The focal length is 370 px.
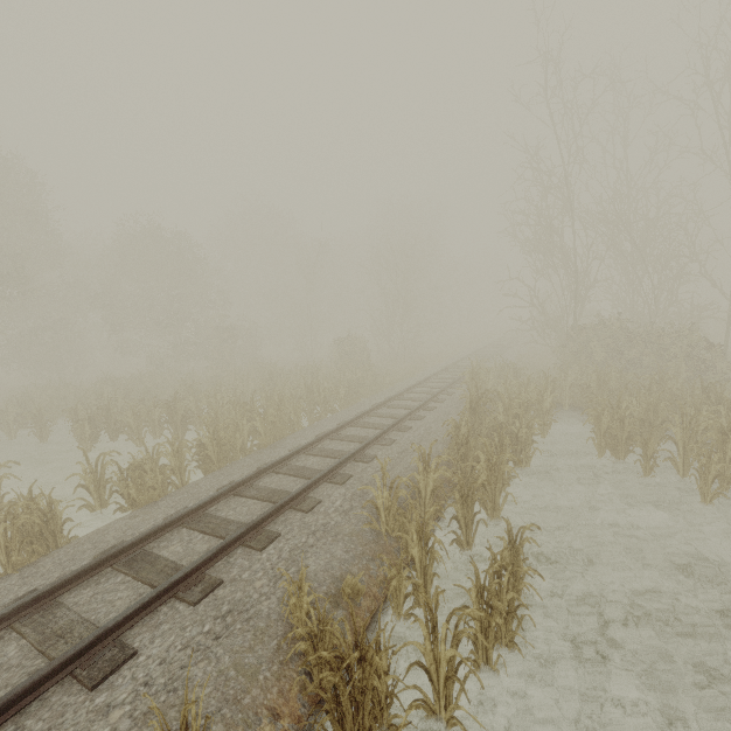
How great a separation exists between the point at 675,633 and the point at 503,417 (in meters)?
6.00

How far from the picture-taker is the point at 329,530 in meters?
6.71

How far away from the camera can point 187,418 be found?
15405 millimetres

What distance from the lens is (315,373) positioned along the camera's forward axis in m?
19.0

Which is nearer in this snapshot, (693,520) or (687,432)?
(693,520)

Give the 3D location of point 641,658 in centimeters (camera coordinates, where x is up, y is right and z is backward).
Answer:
(-375, 354, -478)

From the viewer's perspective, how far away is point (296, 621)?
474 cm

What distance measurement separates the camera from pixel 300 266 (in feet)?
98.0

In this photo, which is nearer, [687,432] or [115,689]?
[115,689]

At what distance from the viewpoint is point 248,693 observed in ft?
13.0

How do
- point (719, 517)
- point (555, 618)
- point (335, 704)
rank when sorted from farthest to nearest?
point (719, 517)
point (555, 618)
point (335, 704)

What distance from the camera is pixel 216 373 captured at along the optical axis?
22.7m

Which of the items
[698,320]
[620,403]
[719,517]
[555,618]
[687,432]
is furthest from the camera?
[698,320]

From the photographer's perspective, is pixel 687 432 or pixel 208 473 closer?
pixel 687 432

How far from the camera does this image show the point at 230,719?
3.70 metres

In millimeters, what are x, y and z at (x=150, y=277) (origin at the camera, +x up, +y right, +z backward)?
(6138, -15018, -26096)

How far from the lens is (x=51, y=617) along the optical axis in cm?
487

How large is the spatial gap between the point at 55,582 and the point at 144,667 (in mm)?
2259

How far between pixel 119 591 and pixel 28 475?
10632 mm

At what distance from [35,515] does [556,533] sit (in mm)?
10173

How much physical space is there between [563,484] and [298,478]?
6457 mm

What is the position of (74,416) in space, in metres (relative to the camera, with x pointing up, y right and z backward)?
(-1.94, -11.08, -14.24)
